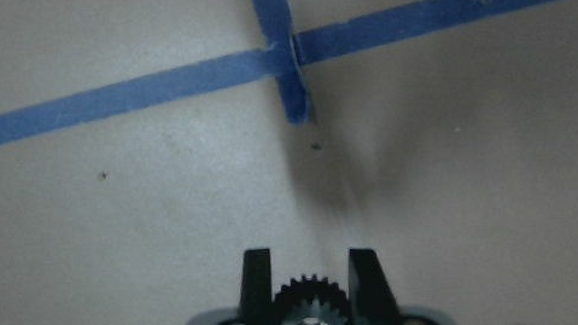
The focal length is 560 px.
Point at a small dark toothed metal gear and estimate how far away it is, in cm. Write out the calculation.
Position in the image: (311, 311)
Edges: (277, 322), (350, 319)
Span in pixels = √((350 - 277)² + (322 - 319)²) = 73 px
Actual span ≈ 1.9 cm
Depth = focal length × actual span / span in pixels = 560 × 1.9 / 73 = 14.6 cm
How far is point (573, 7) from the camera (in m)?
0.16
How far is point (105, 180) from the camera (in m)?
0.19
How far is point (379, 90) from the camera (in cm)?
17.0
